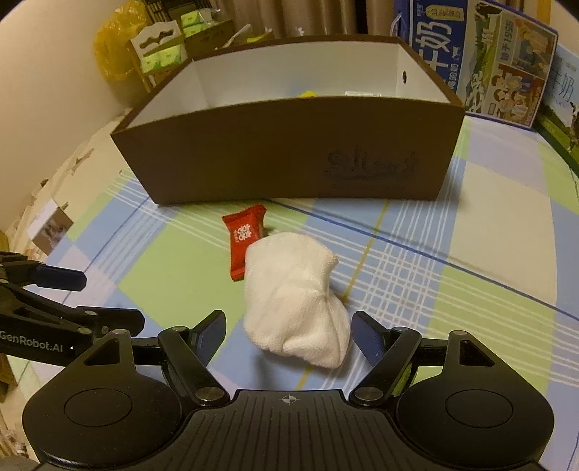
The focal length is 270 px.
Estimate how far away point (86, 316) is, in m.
0.11
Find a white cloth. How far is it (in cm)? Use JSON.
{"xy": [294, 314], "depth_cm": 14.0}
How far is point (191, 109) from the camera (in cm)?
38.1
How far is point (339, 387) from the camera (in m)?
0.18
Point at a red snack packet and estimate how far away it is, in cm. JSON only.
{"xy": [246, 224], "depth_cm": 24.8}
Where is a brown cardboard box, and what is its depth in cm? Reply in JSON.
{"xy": [226, 128], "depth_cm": 21.5}
